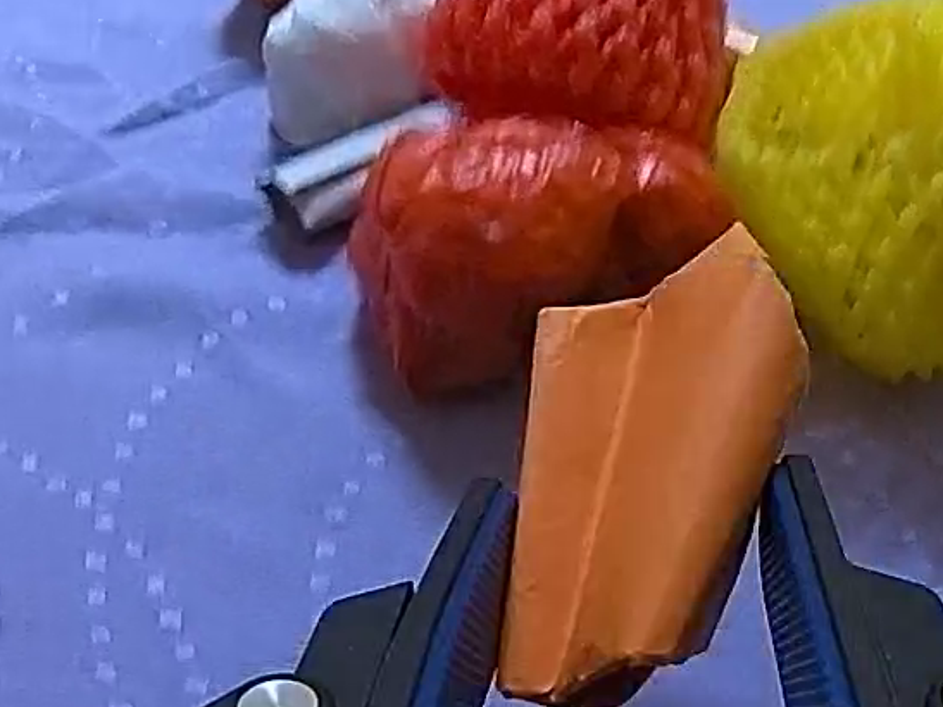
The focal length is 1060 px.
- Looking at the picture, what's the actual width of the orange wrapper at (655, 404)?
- 0.027 metres
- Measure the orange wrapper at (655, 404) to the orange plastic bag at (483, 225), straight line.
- 0.065 metres
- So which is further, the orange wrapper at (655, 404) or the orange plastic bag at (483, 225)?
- the orange plastic bag
